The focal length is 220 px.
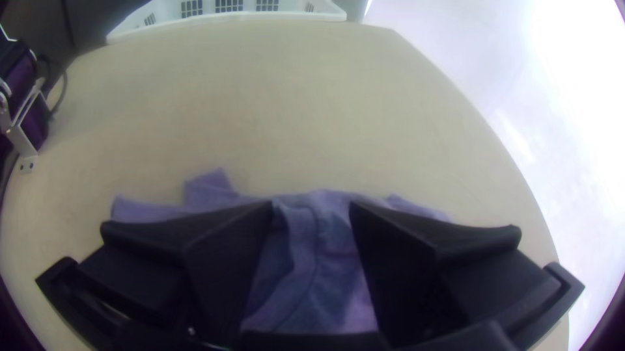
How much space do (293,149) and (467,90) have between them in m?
0.46

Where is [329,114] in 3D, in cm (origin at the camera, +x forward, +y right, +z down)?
(22.1, 1.7, -3.5)

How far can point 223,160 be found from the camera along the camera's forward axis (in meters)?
0.17

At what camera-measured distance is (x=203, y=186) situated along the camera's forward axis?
14.6 centimetres

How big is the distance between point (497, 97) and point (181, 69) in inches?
22.00

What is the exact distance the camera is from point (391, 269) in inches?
2.53

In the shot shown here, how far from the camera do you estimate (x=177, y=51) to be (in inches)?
10.38

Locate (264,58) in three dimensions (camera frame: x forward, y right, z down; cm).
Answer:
(27.2, -6.3, -11.9)

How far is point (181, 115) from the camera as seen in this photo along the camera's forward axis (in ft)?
0.62

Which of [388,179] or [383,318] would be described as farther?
[388,179]

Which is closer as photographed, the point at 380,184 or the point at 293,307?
the point at 293,307

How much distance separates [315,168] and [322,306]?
0.10 m

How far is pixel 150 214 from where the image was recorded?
0.12m

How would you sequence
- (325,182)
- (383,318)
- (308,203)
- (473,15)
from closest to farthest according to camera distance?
(383,318) → (308,203) → (325,182) → (473,15)

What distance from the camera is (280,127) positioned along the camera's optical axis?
0.20m

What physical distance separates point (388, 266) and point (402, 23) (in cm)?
71.4

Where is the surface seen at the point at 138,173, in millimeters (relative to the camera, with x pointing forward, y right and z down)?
(142, -144, 20)

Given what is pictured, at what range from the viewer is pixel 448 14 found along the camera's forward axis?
0.41 m

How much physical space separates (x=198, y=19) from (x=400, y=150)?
1.345 feet

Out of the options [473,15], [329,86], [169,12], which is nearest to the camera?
[329,86]

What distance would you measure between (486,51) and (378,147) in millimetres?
399

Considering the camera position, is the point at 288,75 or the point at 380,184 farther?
the point at 288,75

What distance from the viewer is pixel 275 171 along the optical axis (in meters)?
0.17
